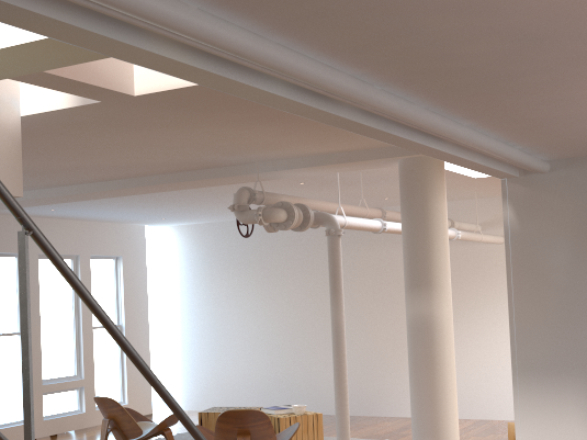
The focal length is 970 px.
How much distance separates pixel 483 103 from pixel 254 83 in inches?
47.0

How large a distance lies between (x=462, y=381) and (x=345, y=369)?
5.71 meters

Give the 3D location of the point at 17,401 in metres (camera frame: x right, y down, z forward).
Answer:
(-3.42, 2.25, 11.74)

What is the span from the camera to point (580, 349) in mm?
5294

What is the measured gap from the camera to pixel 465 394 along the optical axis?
1265 centimetres

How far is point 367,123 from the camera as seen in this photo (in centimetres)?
351

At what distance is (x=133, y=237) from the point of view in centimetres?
1412

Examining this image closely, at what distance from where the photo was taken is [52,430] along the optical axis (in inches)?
479

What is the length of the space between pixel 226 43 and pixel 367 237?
36.4 ft

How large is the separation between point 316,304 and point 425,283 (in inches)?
263

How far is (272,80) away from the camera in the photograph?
286cm

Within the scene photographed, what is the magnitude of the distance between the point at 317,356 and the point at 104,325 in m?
11.4

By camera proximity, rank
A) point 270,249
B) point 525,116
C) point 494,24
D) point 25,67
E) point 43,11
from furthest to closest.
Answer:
point 270,249, point 525,116, point 25,67, point 494,24, point 43,11

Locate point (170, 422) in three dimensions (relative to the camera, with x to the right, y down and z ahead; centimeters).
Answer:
(-124, 206, 974)

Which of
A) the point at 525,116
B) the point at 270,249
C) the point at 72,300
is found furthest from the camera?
the point at 270,249

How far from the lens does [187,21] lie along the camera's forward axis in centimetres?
215

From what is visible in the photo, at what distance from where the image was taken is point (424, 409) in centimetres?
696

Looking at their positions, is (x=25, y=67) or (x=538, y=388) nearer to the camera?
(x=25, y=67)

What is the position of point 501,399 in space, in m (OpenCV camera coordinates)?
(2.59, 2.26, 12.45)

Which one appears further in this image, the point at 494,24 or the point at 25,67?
the point at 25,67

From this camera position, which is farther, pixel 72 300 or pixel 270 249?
pixel 270 249

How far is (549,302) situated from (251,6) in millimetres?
3573

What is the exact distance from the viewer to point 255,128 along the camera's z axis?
19.7 ft
